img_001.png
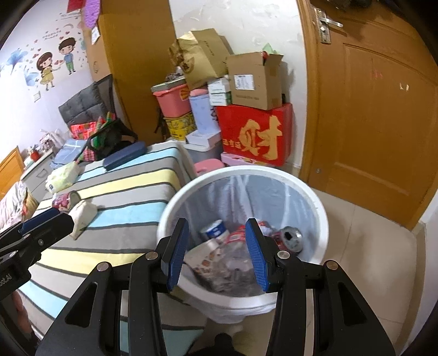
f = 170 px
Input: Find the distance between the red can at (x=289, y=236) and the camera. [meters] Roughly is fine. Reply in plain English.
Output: In this image, the depth of the red can at (x=289, y=236) is roughly 0.23 m.
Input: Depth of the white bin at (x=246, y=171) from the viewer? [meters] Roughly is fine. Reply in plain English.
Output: In this image, the depth of the white bin at (x=246, y=171) is roughly 0.30 m.
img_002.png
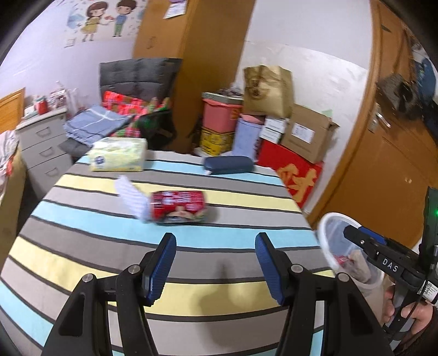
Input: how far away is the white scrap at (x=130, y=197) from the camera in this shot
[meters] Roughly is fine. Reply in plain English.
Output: Looking through the camera, the white scrap at (x=130, y=197) is about 0.25 m away.
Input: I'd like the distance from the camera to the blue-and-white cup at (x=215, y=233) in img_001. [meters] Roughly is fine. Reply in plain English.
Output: From the lens, the blue-and-white cup at (x=215, y=233) in img_001 is about 0.29 m away.
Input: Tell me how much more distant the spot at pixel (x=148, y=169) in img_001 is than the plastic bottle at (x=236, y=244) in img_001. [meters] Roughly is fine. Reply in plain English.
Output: Subtracting the depth of the plastic bottle at (x=236, y=244) in img_001 from that of the spot at pixel (x=148, y=169) in img_001 gives 0.15 m.
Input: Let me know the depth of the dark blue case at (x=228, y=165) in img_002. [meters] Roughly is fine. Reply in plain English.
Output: The image puts the dark blue case at (x=228, y=165) in img_002 at a depth of 0.42 m.
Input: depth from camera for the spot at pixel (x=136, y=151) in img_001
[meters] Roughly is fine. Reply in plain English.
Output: Along the camera's viewing axis, the spot at pixel (x=136, y=151) in img_001 is 0.43 m out.
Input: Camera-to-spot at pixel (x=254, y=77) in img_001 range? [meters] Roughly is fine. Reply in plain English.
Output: The spot at pixel (x=254, y=77) in img_001 appears at a camera distance of 0.61 m.
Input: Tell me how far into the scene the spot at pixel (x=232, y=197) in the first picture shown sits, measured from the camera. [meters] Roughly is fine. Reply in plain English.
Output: The camera is separated from the spot at pixel (x=232, y=197) in the first picture shown by 0.33 m.
